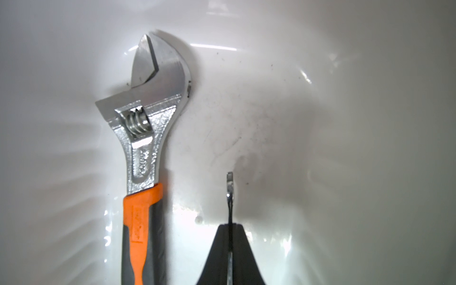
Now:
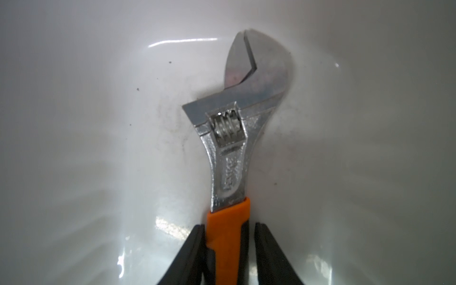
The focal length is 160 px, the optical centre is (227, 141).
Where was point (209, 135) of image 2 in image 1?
moved
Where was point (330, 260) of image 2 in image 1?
[303, 243]
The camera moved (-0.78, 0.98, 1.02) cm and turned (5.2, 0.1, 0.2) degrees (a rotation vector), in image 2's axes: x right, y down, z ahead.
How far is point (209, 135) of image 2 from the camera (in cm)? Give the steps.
Same point in image 1: it moved, so can't triangulate
Depth by eye ≈ 8.6 cm
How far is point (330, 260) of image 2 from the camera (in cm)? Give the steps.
Same point in image 1: (303, 243)
Lens distortion: small, but non-square pixels can throw off triangulation
Depth by eye ≈ 9.2 cm
